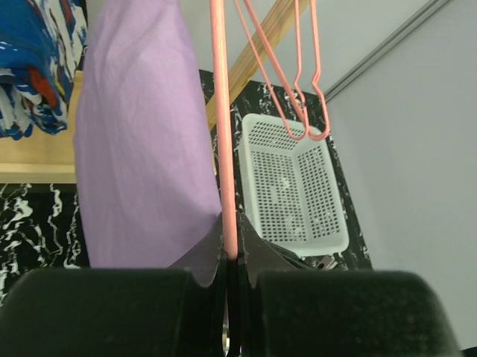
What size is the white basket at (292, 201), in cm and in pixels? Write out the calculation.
True size ≈ 35.1 cm
Edge pixels: (278, 118), (302, 255)
Size in pixels = sqrt((302 - 278)^2 + (255 - 118)^2) = 139 px
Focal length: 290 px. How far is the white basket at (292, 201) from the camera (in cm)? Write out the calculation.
Depth = focal length * true size / size in pixels = 290 * 35.1 / 139 = 73.2 cm
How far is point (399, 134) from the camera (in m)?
0.837
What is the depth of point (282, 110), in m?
0.945
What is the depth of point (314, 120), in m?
1.005
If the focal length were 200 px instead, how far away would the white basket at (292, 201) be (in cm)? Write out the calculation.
Depth = focal length * true size / size in pixels = 200 * 35.1 / 139 = 50.5 cm
